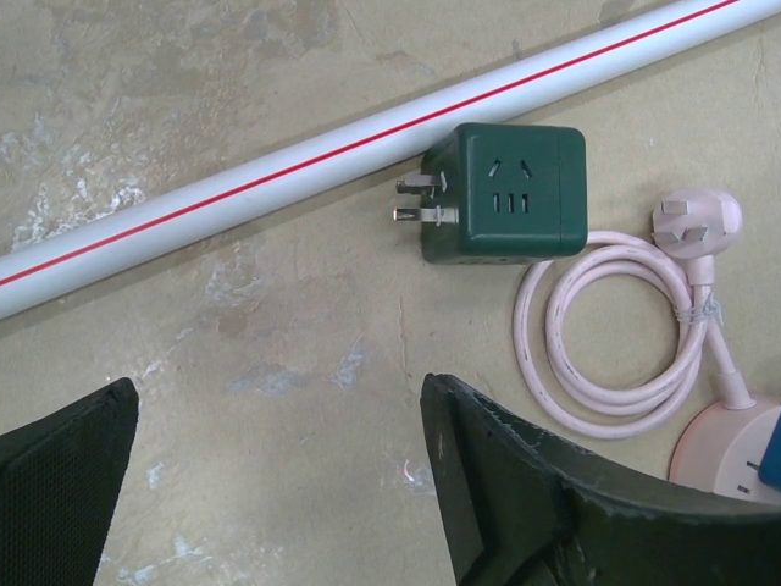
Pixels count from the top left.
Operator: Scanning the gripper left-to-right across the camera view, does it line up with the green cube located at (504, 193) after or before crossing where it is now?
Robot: after
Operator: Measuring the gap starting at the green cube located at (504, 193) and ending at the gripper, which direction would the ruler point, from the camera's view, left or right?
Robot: left
